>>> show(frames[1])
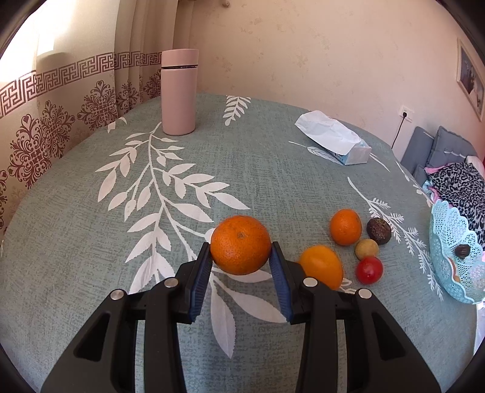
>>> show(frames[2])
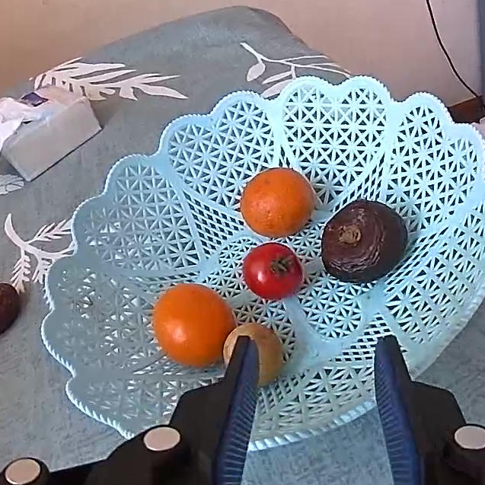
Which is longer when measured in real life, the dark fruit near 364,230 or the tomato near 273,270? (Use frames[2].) the dark fruit
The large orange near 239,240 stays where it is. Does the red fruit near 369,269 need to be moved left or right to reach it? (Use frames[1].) left
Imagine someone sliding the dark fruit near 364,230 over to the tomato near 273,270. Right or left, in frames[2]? left
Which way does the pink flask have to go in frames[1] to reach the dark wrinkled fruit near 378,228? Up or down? down
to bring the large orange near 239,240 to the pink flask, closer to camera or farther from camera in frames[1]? farther
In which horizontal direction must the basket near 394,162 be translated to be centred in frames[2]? left
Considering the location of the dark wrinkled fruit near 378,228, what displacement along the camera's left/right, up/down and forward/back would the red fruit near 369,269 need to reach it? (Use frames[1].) 4.4 cm right, 3.1 cm up, 4.2 cm forward
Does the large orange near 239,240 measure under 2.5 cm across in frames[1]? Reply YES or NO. NO
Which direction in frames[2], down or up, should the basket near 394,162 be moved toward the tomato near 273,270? down
